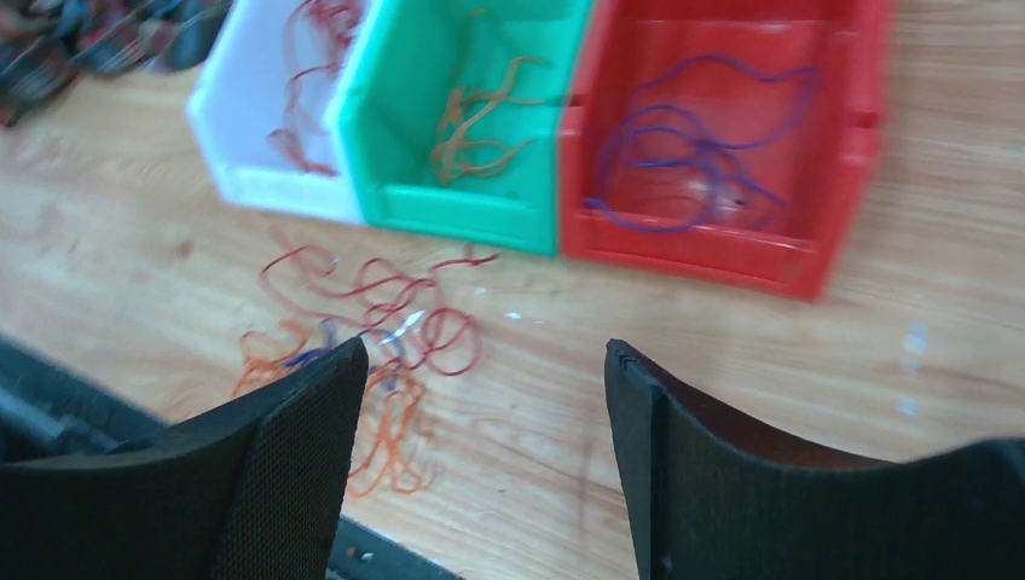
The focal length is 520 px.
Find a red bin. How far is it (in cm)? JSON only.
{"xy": [763, 247], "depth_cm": 22.2}
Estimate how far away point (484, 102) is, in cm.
34.2
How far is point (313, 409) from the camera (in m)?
0.105
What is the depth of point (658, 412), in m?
0.095
